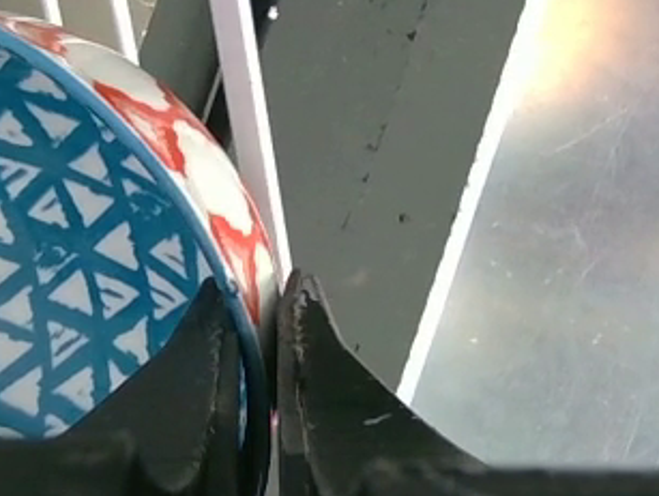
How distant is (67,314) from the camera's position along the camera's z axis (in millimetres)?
175

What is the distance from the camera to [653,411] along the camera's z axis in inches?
19.81

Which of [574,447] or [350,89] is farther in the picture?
[574,447]

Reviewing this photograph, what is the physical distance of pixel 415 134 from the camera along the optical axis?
330 millimetres

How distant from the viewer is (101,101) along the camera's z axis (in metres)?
0.11

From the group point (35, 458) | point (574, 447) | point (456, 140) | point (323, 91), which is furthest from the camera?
point (574, 447)

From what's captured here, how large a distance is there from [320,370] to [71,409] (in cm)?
9.7

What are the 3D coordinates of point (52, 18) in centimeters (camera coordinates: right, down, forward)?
(-7.9, -6.6, 23.0)

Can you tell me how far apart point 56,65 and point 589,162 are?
0.34 meters

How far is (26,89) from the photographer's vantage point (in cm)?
15.0

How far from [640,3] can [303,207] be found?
21.4 cm

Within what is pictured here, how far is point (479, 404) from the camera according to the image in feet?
1.32

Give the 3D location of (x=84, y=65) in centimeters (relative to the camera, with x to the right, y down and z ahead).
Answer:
(-3.4, -2.5, 11.3)

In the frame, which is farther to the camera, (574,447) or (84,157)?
(574,447)

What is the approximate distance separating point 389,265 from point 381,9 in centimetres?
10.0

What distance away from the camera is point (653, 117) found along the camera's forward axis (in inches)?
17.13

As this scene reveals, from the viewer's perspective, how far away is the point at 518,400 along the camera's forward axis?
420 millimetres

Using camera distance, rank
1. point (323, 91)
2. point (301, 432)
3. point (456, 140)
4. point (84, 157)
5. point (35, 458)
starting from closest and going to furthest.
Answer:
point (35, 458) → point (301, 432) → point (84, 157) → point (323, 91) → point (456, 140)

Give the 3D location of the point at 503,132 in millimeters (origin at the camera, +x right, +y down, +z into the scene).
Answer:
(74, -50, 366)

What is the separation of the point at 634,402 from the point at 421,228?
21.6 centimetres

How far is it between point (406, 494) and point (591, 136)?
1.304 ft

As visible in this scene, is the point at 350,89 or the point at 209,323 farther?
the point at 350,89

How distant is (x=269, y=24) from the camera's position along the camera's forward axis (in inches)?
11.02
